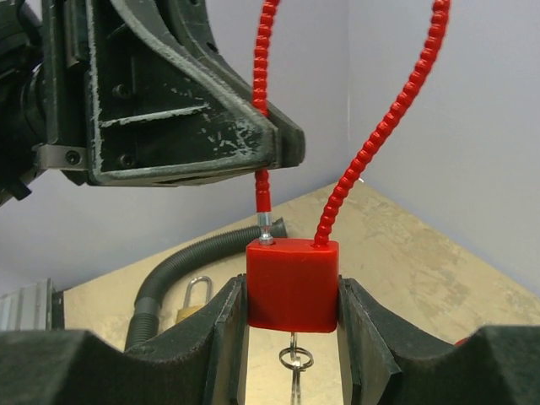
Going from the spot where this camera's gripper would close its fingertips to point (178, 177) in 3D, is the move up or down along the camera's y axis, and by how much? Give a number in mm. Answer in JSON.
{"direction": "up", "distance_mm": 38}

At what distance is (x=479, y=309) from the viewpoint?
1.844 ft

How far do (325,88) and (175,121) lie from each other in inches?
29.47

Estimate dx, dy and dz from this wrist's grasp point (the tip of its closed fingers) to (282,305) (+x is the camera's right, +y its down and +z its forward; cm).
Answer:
(-0.6, 0.9, -1.8)

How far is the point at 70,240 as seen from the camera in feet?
2.483

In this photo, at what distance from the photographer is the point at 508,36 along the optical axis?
49.0 centimetres

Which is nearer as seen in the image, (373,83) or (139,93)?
(139,93)

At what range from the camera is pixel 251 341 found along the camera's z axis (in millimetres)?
585

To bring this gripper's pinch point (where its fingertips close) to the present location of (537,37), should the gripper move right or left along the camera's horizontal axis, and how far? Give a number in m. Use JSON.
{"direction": "right", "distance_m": 0.344}

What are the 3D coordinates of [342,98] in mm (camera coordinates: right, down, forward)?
(177, -252, 877)

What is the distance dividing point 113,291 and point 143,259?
115 millimetres

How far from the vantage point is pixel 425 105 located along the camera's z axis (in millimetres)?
666

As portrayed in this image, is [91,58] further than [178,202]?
No

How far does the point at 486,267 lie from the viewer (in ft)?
2.071

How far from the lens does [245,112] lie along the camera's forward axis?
128mm

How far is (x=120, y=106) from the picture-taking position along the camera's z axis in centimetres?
16.2

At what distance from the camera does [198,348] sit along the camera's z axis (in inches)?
2.91

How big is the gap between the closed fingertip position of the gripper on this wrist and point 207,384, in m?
0.082

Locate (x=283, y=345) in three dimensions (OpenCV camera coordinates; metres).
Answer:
(0.021, 0.223, 0.567)

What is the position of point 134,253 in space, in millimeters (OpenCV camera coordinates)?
(-295, 112, 828)

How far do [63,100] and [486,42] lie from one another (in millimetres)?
580

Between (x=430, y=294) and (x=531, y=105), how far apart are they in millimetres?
330

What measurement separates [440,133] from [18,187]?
639 millimetres

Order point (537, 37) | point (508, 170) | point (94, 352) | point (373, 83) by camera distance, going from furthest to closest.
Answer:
point (373, 83) → point (508, 170) → point (537, 37) → point (94, 352)

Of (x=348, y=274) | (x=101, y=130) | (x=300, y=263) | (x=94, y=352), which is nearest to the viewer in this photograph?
(x=94, y=352)

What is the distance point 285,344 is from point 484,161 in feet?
1.463

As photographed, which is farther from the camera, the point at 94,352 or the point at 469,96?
the point at 469,96
